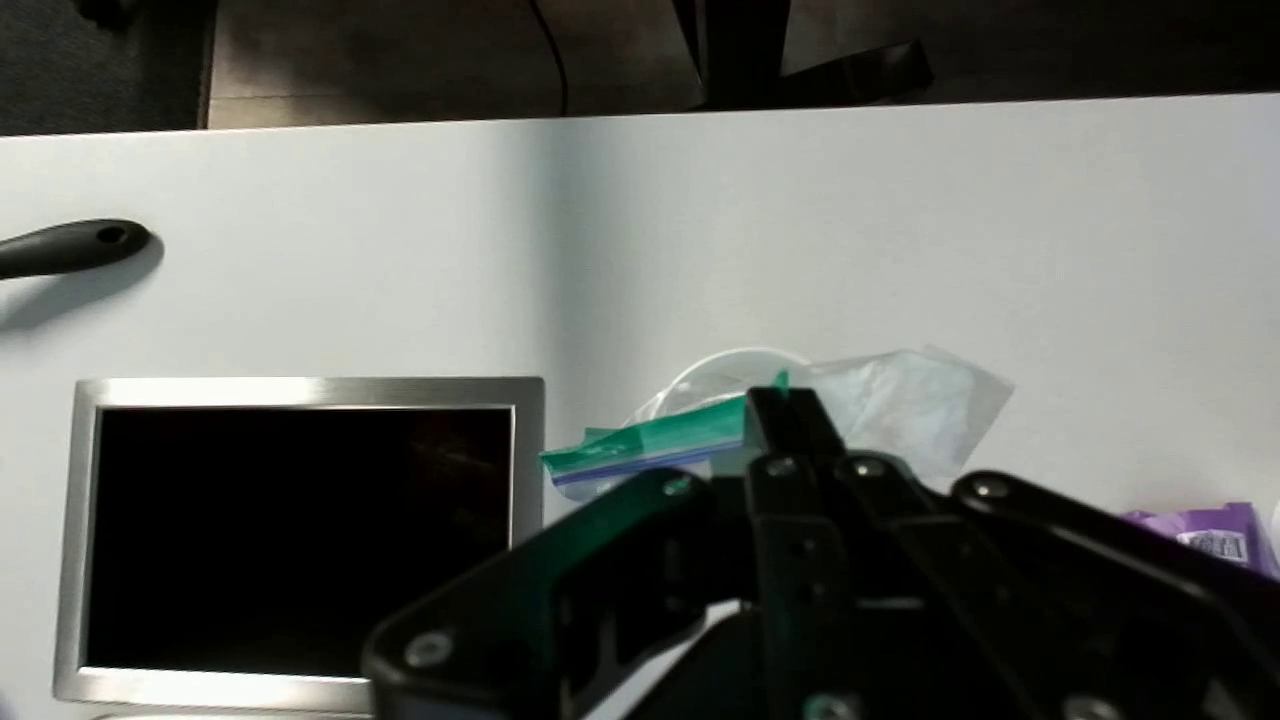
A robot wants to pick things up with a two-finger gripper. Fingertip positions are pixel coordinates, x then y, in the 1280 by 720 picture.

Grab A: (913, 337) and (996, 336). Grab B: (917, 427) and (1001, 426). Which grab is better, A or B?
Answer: B

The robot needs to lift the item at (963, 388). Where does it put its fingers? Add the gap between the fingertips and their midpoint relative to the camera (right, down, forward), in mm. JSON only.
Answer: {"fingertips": [[913, 403], [1007, 413]], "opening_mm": 46, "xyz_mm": [158, 23, 369]}

